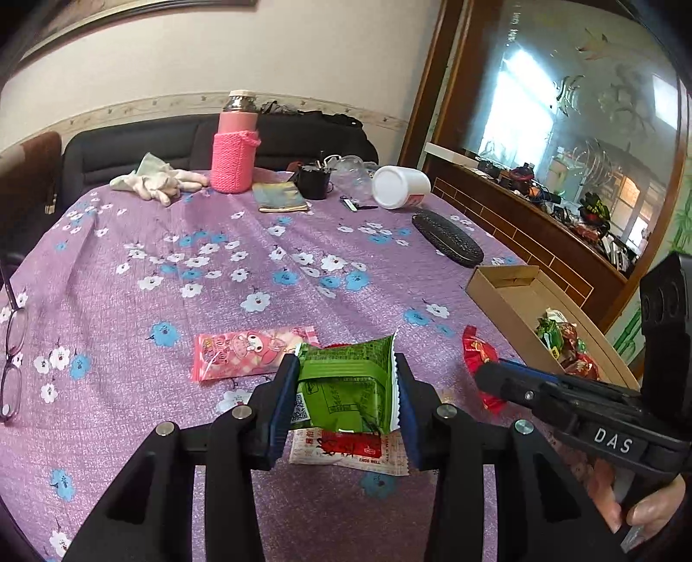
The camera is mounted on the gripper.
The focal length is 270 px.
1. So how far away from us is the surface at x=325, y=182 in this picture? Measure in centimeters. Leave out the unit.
45.6
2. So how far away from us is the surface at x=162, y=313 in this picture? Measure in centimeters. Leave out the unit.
18.8
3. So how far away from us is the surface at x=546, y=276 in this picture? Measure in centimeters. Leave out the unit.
37.2
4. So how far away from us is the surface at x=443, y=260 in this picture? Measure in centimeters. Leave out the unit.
37.6
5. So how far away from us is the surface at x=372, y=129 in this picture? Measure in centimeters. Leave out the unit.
156.0
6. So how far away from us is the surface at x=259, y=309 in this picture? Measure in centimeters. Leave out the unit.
22.0
